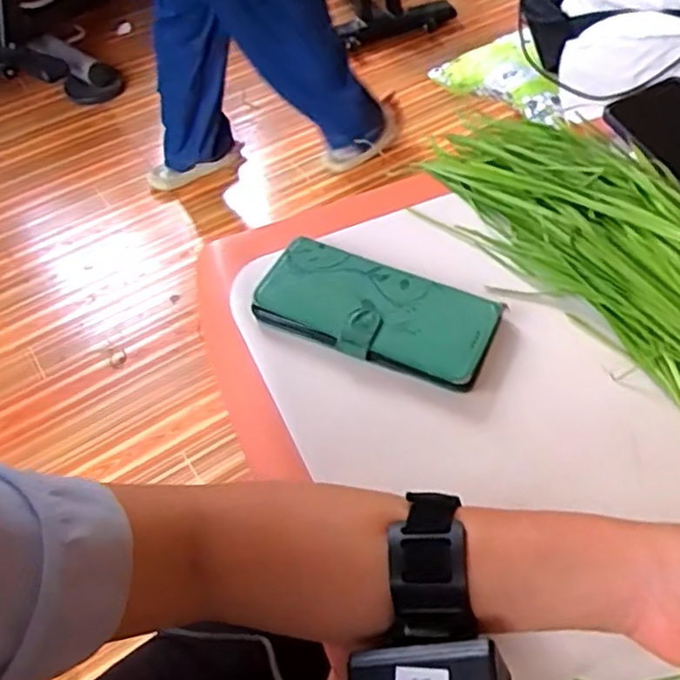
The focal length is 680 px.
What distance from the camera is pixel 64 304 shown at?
142.8 centimetres

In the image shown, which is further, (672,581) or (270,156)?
(270,156)

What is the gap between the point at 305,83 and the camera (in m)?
1.514

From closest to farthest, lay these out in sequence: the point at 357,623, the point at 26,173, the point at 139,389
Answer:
the point at 357,623, the point at 139,389, the point at 26,173

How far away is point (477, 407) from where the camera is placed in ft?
1.435

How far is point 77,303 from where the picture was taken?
56.18 inches

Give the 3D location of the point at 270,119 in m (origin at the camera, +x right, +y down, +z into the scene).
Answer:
(-0.178, -0.568, 1.755)

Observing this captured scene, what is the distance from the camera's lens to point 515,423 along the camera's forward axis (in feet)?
1.418

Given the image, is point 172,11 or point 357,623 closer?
point 357,623

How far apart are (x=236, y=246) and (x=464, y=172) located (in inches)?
7.79

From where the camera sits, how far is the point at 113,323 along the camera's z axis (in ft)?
4.556

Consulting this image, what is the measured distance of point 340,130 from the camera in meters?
1.627

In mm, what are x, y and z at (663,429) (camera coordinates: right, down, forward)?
(201, 55, 423)

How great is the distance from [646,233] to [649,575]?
263mm

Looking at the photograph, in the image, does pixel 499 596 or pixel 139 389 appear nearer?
pixel 499 596

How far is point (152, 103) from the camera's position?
1758 mm

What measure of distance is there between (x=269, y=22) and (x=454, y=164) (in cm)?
104.5

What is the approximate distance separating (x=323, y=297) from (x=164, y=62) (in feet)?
3.839

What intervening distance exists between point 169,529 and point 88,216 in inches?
53.97

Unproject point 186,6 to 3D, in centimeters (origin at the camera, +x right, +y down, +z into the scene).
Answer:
(-29.8, -64.7, 132.0)

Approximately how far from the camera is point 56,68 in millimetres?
1734

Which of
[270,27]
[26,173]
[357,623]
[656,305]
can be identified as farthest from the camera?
[26,173]

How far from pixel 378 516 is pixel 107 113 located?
168.7 centimetres
